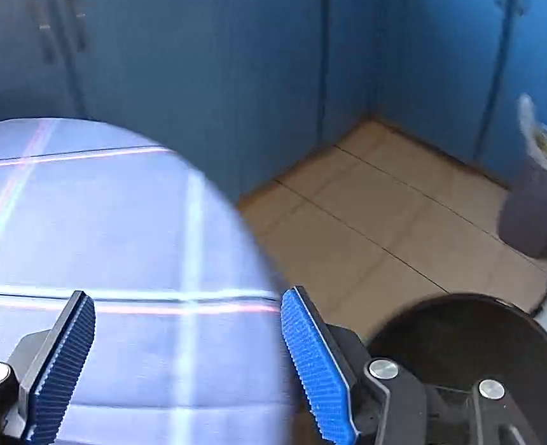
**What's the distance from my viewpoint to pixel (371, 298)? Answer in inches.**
about 37.4 in

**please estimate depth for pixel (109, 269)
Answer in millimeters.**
about 235 mm

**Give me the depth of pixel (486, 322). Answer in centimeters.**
about 31.4 cm

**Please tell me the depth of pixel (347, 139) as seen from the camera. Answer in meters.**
about 1.425 m

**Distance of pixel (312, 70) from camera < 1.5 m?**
yes

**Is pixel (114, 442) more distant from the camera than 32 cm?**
no

